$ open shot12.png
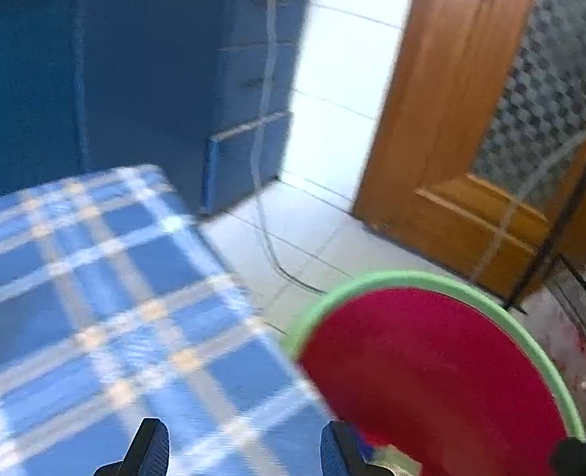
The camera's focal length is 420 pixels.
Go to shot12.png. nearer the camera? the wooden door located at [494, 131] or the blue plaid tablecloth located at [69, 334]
It's the blue plaid tablecloth.

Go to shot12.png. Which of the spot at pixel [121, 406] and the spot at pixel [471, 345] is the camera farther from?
The spot at pixel [471, 345], by depth.

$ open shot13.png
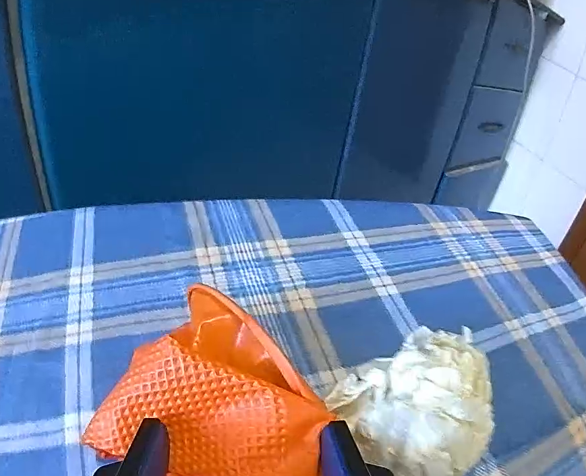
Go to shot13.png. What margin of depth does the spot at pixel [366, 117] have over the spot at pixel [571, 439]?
21 inches, approximately.

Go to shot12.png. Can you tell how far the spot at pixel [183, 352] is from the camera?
Around 8 inches.

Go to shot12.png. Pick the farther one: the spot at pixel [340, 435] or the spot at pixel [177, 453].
The spot at pixel [177, 453] sits farther back.

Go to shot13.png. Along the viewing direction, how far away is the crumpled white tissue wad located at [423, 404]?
It's roughly 5 inches from the lens.

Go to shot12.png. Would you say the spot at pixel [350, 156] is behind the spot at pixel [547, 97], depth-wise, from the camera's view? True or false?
True.

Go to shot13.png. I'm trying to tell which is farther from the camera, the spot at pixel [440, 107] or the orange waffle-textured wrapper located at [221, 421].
The spot at pixel [440, 107], by depth.

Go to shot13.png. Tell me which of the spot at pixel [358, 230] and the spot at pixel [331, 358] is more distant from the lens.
Farther: the spot at pixel [358, 230]

